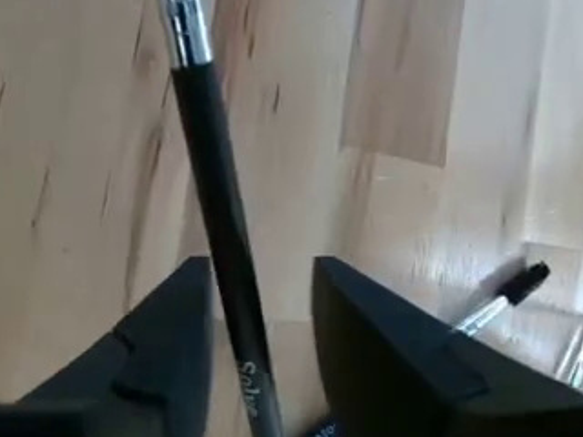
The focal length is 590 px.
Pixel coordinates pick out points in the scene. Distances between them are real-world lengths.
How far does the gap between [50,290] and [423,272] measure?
0.11m

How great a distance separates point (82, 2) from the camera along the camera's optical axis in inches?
4.70

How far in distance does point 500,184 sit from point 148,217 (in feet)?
0.42

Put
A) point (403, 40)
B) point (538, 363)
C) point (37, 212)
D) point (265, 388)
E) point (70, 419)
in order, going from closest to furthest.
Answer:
point (70, 419), point (265, 388), point (37, 212), point (403, 40), point (538, 363)

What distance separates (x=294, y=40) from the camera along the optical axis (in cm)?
15.3

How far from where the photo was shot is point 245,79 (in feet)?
0.48

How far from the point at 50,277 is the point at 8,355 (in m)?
0.02

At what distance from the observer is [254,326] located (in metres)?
0.09

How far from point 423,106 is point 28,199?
119mm

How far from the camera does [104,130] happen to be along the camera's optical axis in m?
0.12

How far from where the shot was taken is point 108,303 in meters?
0.13

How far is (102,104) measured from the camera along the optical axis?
12.4 centimetres

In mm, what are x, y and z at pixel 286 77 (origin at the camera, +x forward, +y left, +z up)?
(153, 2, 37)

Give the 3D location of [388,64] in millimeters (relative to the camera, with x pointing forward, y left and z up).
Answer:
(174, -28, 45)

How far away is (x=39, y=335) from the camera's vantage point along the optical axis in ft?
0.39

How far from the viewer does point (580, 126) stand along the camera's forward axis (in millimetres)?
235

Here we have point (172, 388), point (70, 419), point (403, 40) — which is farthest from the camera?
point (403, 40)

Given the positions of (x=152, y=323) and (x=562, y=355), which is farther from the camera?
(x=562, y=355)

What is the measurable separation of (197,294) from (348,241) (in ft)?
0.29

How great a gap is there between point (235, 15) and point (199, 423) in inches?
3.85

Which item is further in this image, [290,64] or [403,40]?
[403,40]

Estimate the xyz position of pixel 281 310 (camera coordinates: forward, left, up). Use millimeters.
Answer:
(157, 3, -24)

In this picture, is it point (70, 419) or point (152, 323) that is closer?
point (70, 419)
